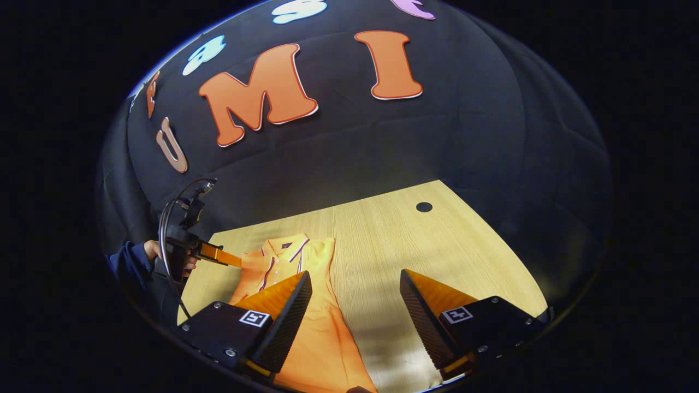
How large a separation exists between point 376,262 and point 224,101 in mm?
654

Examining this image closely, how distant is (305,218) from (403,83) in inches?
23.50

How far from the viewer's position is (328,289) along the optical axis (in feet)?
1.10

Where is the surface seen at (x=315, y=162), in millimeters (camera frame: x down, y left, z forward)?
(-139, 110, 521)

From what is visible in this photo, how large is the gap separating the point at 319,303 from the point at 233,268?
34.9 cm

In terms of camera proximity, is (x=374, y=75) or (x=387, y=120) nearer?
(x=374, y=75)

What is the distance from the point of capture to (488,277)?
246mm

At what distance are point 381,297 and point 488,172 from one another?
688 millimetres

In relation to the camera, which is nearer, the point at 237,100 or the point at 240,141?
the point at 237,100

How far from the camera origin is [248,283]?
37.4cm

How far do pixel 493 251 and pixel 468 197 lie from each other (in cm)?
42.4

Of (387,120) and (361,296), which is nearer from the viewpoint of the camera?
(361,296)

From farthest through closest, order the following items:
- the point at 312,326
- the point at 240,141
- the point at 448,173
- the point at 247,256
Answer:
the point at 448,173 → the point at 247,256 → the point at 240,141 → the point at 312,326

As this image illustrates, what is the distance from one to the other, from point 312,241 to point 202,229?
66.3cm

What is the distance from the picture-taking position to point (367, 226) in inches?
20.03

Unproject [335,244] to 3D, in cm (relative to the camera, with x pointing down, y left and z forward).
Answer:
(13.3, 4.4, 47.0)

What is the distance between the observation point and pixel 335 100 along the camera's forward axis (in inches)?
15.53

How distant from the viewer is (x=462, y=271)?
28.6cm

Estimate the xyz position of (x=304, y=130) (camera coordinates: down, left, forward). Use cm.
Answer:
(-23.0, 12.9, 44.5)

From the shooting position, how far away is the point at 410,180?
0.61 metres

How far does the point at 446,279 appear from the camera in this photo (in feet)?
0.93

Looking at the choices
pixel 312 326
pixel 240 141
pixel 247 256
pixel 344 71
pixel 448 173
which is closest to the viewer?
pixel 312 326

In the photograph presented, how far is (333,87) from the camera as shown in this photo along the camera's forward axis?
36.7 centimetres
